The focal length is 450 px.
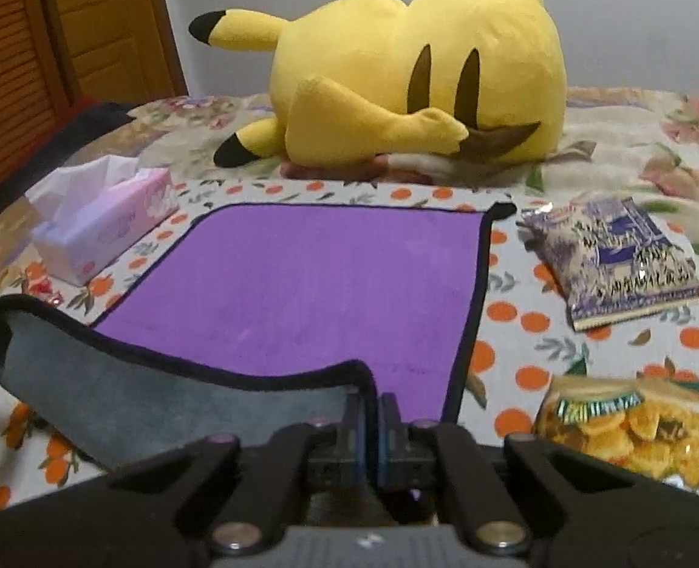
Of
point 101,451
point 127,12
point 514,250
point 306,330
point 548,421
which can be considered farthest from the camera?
point 127,12

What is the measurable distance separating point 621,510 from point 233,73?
6.622 feet

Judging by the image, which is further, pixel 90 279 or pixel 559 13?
pixel 559 13

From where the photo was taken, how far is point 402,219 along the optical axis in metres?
0.400

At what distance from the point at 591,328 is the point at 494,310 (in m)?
0.068

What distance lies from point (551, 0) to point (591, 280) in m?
1.361

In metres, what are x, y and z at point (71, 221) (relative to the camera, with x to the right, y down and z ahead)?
(-0.288, -0.066, 0.399)

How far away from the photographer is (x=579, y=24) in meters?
1.156

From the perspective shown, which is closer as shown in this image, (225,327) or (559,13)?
(225,327)

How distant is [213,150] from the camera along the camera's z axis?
732 millimetres

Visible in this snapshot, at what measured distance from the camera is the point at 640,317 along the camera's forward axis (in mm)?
265

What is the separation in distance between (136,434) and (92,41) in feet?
5.745

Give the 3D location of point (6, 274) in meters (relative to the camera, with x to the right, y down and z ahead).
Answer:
(-0.468, -0.017, 0.483)

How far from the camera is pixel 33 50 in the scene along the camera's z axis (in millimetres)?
713

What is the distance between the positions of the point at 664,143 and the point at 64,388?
29.26 inches

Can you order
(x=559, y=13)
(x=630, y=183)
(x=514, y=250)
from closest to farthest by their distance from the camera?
(x=514, y=250)
(x=630, y=183)
(x=559, y=13)

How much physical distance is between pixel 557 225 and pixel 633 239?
6.1 centimetres

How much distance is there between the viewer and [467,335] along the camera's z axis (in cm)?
27.6

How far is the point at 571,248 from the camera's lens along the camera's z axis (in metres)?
0.293

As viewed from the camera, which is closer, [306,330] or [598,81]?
[306,330]

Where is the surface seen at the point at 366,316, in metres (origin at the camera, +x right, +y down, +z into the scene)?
(0.011, 0.022, 0.304)

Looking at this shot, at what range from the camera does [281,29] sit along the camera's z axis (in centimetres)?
53.8

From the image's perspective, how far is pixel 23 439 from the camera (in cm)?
25.1
